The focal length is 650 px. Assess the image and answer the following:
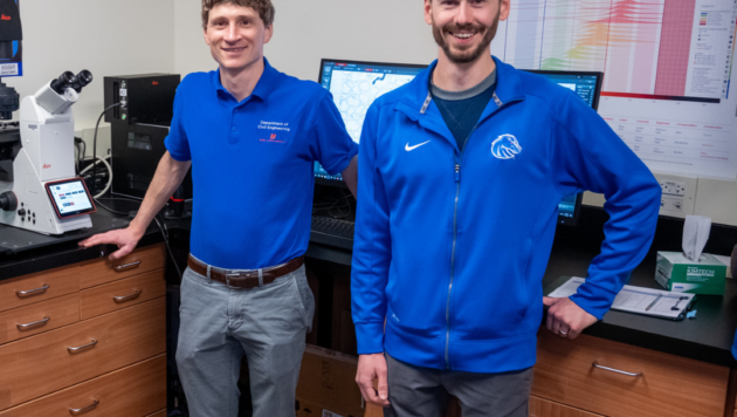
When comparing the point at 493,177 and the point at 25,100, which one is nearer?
the point at 493,177

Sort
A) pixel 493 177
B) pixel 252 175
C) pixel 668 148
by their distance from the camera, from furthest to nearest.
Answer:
pixel 668 148 → pixel 252 175 → pixel 493 177

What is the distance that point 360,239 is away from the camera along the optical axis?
1.41m

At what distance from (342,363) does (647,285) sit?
1.00m

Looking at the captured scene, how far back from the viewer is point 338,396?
2.19 meters

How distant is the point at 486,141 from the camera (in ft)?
4.11

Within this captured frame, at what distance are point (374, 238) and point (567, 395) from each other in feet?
1.98

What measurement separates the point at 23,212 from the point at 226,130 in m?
0.73

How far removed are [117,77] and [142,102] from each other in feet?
0.39

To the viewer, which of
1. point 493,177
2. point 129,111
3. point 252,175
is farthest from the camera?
point 129,111

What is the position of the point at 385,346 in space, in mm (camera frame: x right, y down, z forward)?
(36, 295, 1389)

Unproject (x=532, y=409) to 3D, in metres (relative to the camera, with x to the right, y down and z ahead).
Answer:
(0.40, 0.49, 1.58)

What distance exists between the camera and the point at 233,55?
64.9 inches

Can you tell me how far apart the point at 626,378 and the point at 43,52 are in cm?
225

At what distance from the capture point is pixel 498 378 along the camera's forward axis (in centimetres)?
128

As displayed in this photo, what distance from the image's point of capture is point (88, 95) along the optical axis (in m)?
2.60

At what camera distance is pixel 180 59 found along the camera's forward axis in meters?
2.96

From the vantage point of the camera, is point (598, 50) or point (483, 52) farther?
point (598, 50)

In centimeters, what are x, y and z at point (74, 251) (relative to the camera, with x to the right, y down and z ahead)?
(-85, 12, 186)

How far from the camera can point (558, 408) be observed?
1544 millimetres

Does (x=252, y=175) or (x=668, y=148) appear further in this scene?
(x=668, y=148)

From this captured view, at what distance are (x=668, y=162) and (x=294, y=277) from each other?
117cm

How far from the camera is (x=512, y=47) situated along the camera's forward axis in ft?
7.11
